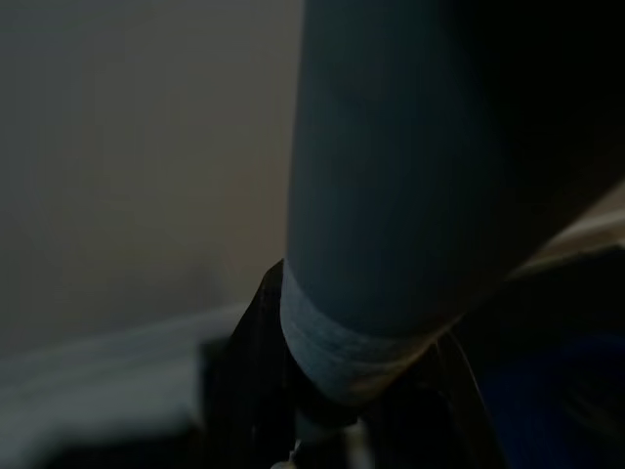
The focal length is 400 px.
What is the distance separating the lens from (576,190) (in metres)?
0.078

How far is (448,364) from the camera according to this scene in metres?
0.068

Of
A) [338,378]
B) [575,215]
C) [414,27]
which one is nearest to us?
[414,27]

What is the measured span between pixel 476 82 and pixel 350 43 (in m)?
0.016

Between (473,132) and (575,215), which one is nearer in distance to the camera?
(473,132)

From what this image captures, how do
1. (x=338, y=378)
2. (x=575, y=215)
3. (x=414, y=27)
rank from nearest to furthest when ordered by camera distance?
(x=414, y=27), (x=338, y=378), (x=575, y=215)

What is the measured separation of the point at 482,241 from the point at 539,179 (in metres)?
0.021

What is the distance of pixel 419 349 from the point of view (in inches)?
2.26

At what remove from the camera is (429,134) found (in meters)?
0.043

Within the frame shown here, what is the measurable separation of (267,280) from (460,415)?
0.043 metres

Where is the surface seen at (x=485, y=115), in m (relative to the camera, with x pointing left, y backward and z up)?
(-0.027, -0.062, 0.018)

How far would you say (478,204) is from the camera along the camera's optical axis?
0.065 meters

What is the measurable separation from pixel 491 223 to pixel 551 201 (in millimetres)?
16

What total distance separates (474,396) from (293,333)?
0.033m

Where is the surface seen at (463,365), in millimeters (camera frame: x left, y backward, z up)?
(-27, -71, -24)

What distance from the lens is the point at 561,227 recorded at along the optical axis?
0.059 meters

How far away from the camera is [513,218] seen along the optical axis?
7.2 cm

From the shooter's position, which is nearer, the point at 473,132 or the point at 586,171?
the point at 473,132

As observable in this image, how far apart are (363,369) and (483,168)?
0.037 metres

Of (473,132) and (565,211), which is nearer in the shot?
(473,132)

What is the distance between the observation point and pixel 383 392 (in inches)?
2.76

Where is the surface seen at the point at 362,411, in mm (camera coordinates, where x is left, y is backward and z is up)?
(-9, -74, -34)

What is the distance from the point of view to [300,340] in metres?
0.062
